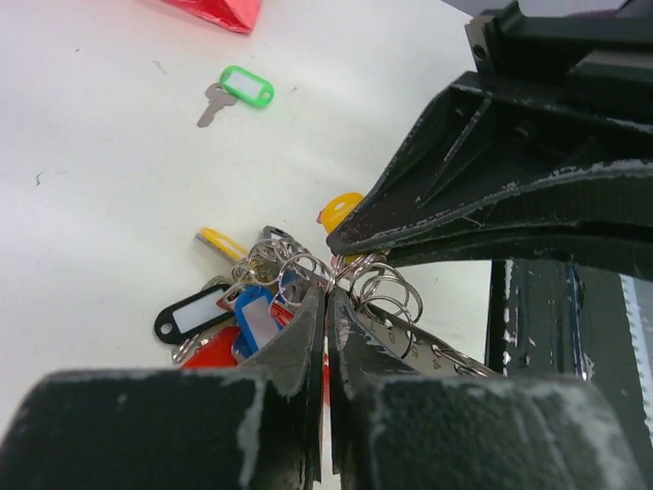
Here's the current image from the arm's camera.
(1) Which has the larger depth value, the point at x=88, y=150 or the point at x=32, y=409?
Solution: The point at x=88, y=150.
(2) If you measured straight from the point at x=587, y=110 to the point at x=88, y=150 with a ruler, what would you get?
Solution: 275 mm.
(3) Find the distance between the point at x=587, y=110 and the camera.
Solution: 110 mm.
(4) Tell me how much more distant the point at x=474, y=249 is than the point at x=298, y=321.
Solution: 29 mm.
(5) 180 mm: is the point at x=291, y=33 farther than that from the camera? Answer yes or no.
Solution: Yes.
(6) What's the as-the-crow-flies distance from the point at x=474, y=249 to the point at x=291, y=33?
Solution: 346 mm.
